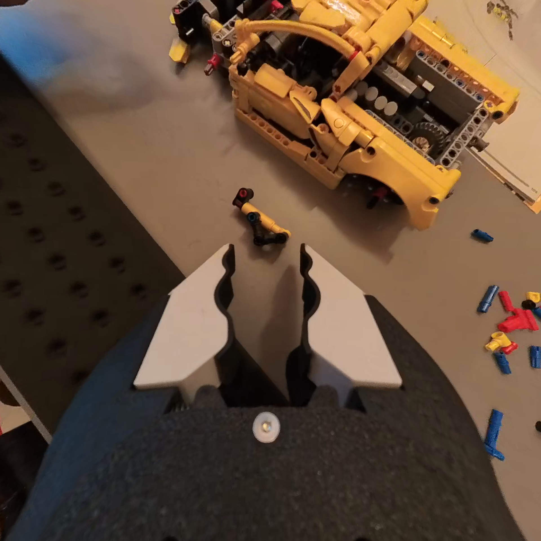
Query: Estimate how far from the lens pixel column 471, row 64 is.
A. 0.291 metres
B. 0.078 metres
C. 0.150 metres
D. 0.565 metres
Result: C
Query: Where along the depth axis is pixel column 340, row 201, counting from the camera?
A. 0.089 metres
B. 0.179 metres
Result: B
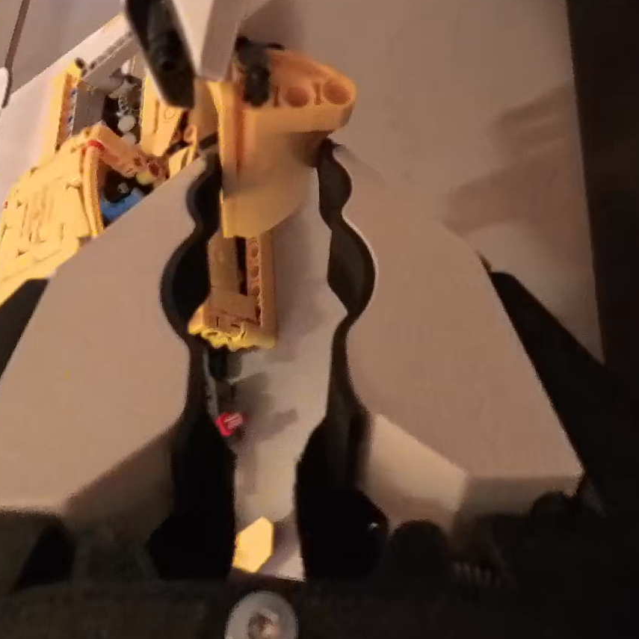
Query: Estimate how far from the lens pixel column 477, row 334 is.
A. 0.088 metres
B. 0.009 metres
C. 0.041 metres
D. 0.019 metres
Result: A
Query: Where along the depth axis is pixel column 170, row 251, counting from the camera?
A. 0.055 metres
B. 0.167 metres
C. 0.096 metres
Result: C
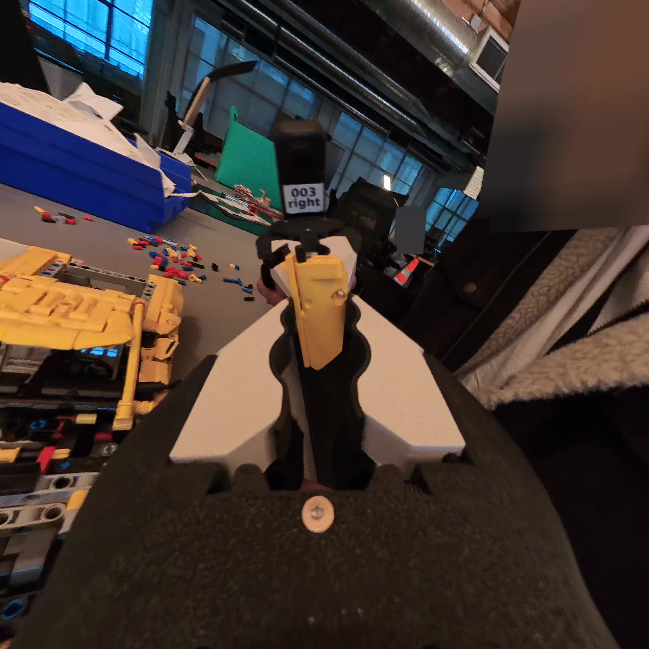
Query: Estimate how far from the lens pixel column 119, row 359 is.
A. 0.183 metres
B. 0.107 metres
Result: A
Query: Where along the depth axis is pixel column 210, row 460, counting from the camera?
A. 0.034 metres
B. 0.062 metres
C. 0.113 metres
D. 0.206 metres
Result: B
